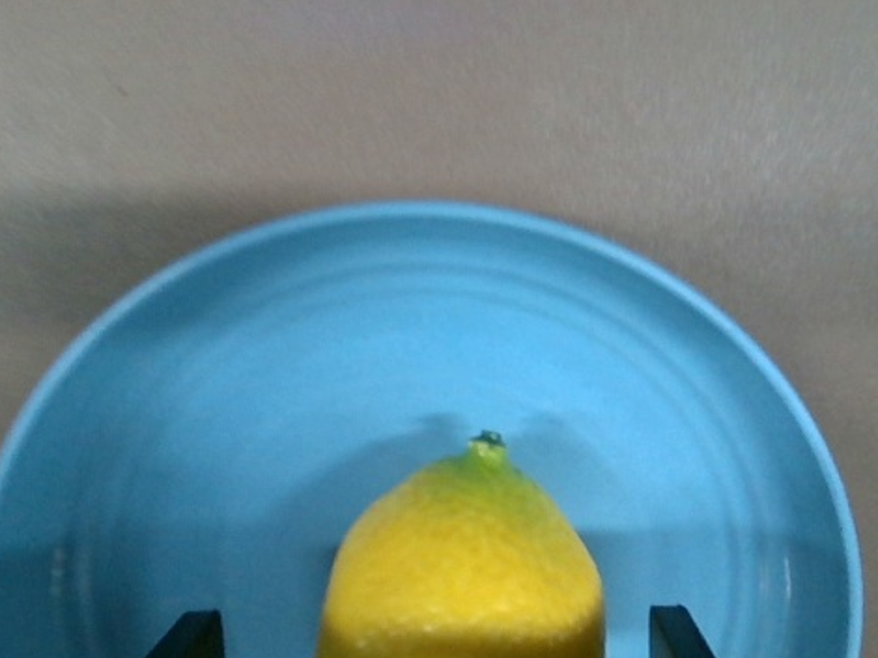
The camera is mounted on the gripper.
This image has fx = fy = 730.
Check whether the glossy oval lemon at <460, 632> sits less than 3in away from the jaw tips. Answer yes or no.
yes
